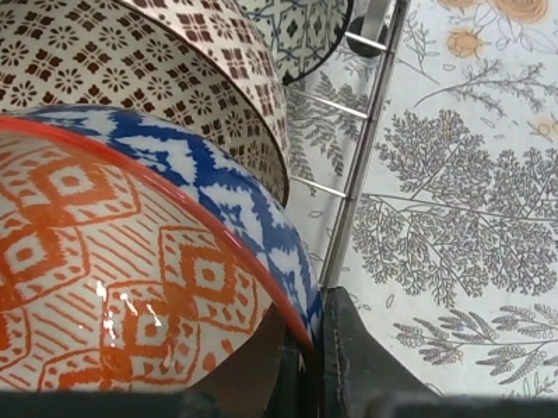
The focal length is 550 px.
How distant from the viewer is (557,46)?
0.32 metres

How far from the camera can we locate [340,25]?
0.710ft

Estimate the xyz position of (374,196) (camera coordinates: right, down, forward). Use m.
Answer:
(0.048, -0.006, 0.271)

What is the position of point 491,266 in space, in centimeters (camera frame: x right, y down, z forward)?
(10.5, 2.8, 26.2)

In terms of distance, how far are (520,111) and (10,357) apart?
272mm

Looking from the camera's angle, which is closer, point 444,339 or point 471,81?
point 444,339

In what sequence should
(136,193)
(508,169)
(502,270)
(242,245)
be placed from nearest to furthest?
(242,245), (136,193), (502,270), (508,169)

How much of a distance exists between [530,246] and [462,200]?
42 mm

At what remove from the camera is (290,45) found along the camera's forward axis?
0.24m

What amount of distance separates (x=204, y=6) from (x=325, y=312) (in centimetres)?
9.5

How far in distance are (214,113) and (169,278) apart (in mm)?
60

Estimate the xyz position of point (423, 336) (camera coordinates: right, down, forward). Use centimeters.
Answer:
(6.6, 5.9, 24.6)

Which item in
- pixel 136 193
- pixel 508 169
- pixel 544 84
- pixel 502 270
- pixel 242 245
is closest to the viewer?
pixel 242 245

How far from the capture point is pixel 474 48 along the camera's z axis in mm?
313

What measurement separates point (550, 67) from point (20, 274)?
0.30m

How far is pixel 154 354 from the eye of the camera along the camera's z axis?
172mm

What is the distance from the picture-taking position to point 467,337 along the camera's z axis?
248 millimetres

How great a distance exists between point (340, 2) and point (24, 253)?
0.14 m

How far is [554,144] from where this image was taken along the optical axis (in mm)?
293

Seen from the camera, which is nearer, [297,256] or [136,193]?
[297,256]

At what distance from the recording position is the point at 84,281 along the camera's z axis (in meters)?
0.17

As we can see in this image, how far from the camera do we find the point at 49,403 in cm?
3.5

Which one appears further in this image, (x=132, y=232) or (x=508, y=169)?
(x=508, y=169)
